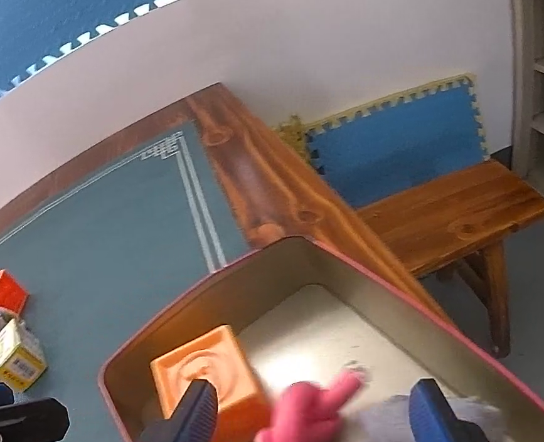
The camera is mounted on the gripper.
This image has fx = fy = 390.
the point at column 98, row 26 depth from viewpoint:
71.2 cm
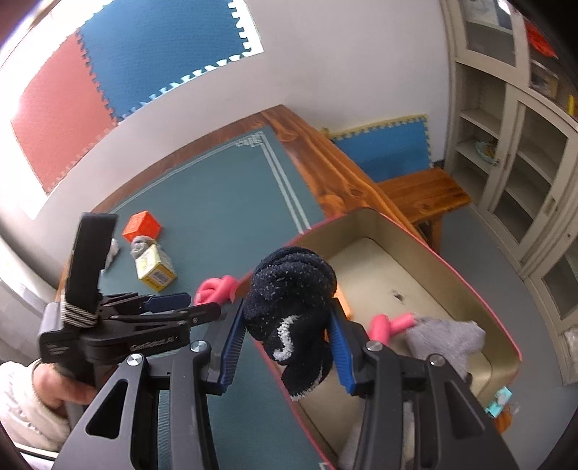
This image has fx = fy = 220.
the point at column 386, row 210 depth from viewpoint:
29.3 cm
